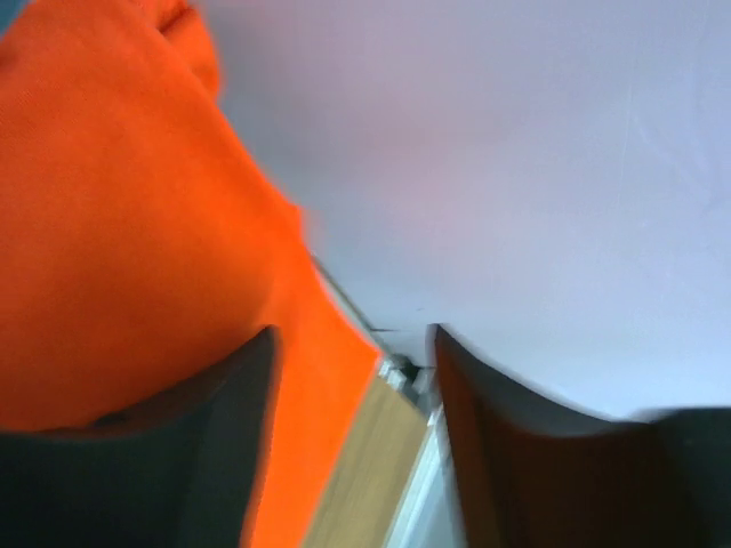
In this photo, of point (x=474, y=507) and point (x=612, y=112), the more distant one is point (x=612, y=112).
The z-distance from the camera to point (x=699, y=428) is 33 millimetres.
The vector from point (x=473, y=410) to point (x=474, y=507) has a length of 18 millimetres.
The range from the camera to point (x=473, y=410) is 84 millimetres.
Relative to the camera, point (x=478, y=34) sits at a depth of 124 millimetres.
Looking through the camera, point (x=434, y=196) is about 194 millimetres away.
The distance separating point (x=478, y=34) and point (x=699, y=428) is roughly 121 millimetres.
